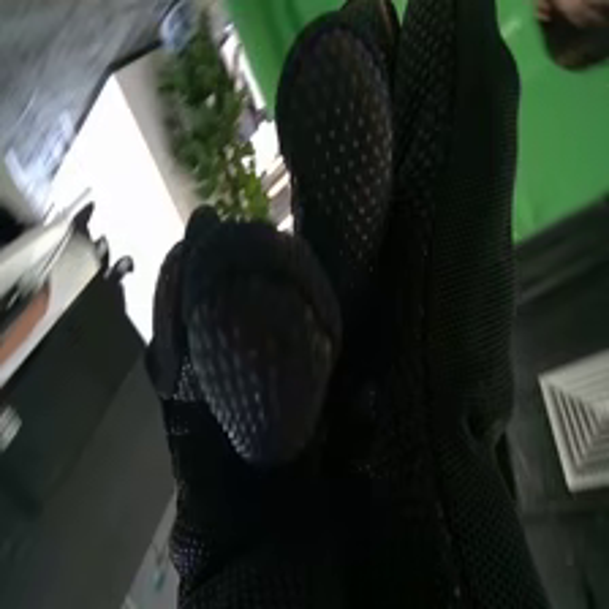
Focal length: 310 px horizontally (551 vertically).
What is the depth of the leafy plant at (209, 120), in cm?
299.0
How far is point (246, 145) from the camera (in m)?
3.031
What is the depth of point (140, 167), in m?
2.841
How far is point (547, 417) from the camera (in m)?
2.219
